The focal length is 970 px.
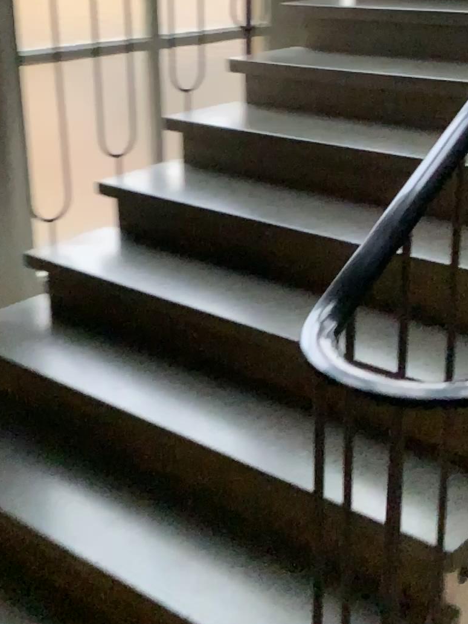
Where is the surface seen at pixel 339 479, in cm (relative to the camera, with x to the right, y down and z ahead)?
(20, 33, 192)

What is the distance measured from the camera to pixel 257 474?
2052 mm

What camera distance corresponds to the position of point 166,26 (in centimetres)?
358

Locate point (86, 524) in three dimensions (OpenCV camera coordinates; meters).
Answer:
(-0.33, 0.47, 2.15)

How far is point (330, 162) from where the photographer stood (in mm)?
2832

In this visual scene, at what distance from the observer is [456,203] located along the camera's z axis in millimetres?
2212

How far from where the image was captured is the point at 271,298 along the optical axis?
2.53m

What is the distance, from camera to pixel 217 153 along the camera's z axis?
10.2ft

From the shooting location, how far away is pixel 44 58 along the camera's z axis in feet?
10.8

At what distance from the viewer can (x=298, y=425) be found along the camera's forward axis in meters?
2.22

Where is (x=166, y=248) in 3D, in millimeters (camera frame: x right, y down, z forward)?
(-205, -195, 2948)

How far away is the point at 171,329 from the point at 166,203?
470mm

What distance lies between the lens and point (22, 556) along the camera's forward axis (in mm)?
2189

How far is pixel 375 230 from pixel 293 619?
903 millimetres
